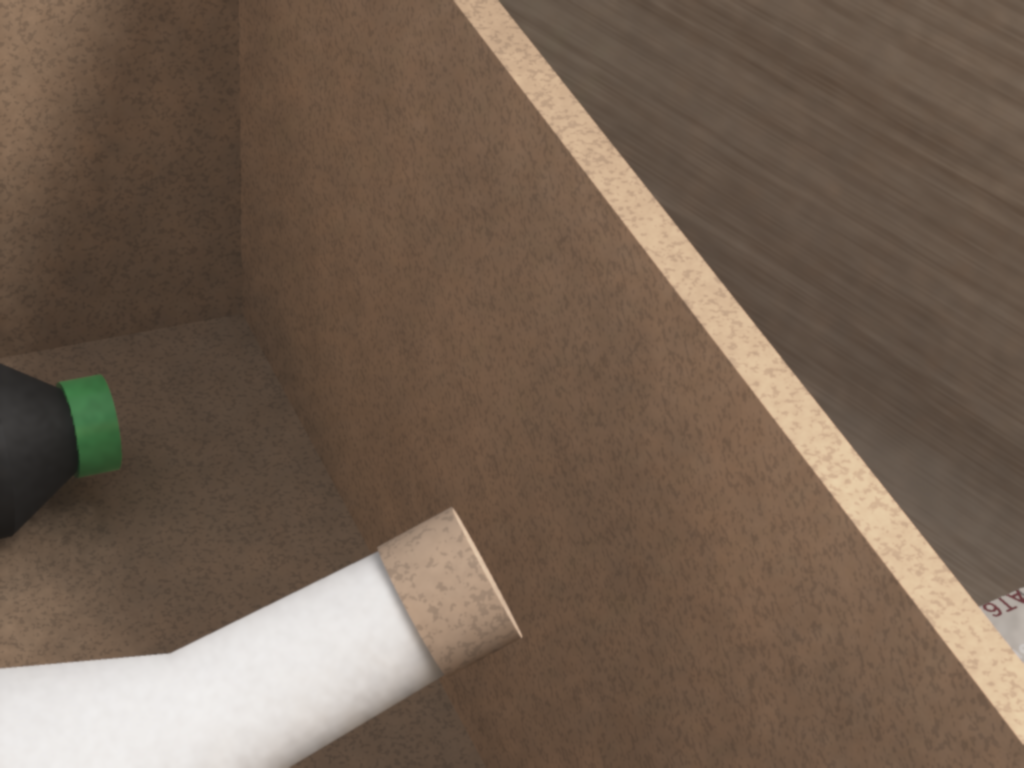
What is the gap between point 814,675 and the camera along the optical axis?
0.511m

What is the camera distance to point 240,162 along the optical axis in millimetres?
858

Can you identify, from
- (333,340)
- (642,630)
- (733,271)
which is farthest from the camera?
(733,271)

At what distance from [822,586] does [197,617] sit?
31.3 cm

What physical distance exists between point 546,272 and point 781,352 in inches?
11.33

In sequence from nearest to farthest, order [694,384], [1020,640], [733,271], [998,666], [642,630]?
[998,666]
[694,384]
[642,630]
[1020,640]
[733,271]

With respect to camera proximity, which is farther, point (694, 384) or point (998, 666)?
point (694, 384)

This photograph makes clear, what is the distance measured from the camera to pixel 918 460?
2.794 ft

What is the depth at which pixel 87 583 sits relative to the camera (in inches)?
30.73

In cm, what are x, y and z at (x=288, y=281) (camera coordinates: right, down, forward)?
(-7.2, -3.3, 83.0)

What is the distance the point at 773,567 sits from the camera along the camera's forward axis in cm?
52.0

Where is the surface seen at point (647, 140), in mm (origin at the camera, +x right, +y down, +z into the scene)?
(47, -84, 897)

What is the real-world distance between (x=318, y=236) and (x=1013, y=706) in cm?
38.5

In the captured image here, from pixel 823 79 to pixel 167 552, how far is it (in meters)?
0.253

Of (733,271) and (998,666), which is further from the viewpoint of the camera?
(733,271)

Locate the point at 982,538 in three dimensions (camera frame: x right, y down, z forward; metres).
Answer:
(0.153, 0.050, 0.842)

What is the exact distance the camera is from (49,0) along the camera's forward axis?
0.796 meters

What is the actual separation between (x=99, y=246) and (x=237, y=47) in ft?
0.272

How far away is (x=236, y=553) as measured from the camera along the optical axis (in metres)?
0.795

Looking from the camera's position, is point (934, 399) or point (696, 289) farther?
point (934, 399)

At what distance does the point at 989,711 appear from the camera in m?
0.447

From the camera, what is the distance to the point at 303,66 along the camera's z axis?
2.519 ft

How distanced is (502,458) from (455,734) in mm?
110
